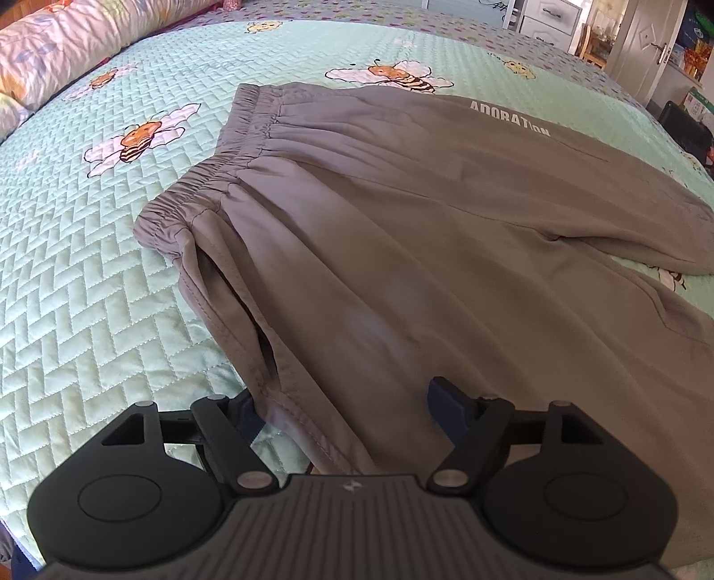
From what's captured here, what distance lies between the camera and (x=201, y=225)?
0.571ft

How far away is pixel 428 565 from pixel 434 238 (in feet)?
0.58

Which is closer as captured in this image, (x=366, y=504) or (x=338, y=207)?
(x=366, y=504)

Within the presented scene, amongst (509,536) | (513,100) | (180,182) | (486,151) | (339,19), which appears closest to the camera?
(509,536)

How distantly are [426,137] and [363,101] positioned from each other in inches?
3.10

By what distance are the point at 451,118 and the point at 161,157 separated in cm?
29.2

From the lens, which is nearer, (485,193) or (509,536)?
(509,536)

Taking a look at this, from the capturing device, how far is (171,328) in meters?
0.16

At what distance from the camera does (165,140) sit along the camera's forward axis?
0.27 metres

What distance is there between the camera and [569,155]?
0.995 ft

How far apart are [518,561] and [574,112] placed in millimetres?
663

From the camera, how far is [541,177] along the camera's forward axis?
0.825 feet

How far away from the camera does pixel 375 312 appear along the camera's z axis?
16.1 centimetres

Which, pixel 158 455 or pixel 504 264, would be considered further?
pixel 504 264

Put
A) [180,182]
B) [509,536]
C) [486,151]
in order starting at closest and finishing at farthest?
[509,536], [180,182], [486,151]

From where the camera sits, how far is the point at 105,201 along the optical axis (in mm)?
221

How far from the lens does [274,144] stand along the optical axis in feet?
0.74

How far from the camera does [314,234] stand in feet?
0.59

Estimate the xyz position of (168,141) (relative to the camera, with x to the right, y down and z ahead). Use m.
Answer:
(-0.186, -0.166, 0.271)

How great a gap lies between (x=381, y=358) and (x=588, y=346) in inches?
5.03

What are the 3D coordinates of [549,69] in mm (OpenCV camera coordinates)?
(533, -629, 602)

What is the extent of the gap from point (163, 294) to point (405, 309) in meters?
0.14

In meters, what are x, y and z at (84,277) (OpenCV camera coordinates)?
(-0.187, -0.018, 0.177)
